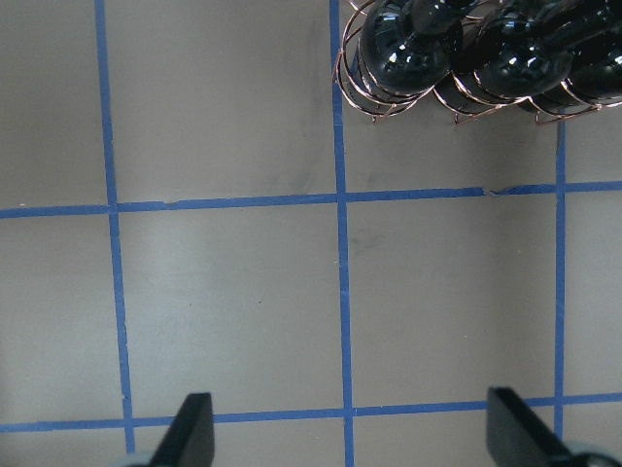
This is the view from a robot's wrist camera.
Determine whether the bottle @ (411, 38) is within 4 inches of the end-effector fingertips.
no
